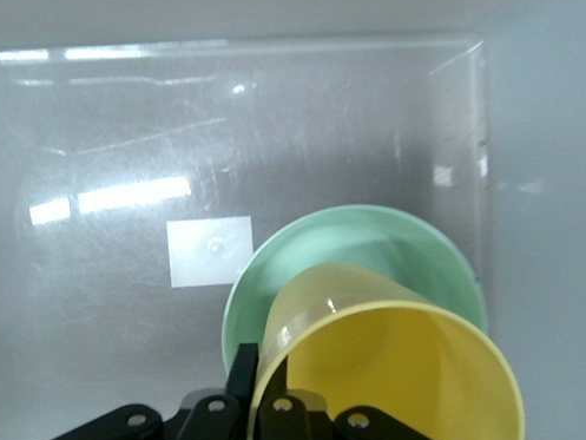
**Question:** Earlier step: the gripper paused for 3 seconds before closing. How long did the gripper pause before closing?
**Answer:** 3 seconds

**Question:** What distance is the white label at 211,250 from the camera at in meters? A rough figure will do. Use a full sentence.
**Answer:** The z-distance from the camera to the white label at 211,250 is 0.24 metres.

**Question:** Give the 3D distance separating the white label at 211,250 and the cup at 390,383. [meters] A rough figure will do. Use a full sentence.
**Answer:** distance from the white label at 211,250 to the cup at 390,383 is roughly 0.11 metres

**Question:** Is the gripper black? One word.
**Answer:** Yes

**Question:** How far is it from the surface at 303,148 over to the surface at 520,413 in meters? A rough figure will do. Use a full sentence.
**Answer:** The actual distance between the surface at 303,148 and the surface at 520,413 is close to 0.16 metres.

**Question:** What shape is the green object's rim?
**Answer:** Round

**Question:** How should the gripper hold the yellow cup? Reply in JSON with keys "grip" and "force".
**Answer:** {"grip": "pinch the cup's wall at the rim", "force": "gentle"}

